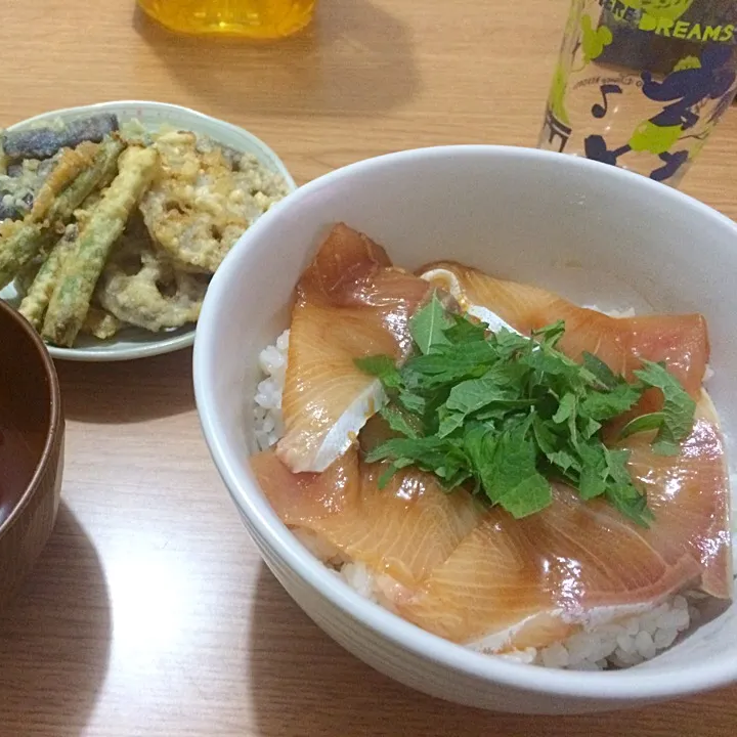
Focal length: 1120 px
Q1. Please tell me the depth of the raw fish slice near (544,577) as seen from the camera. [centimeters] Leave out the unit.
A1. 30.7

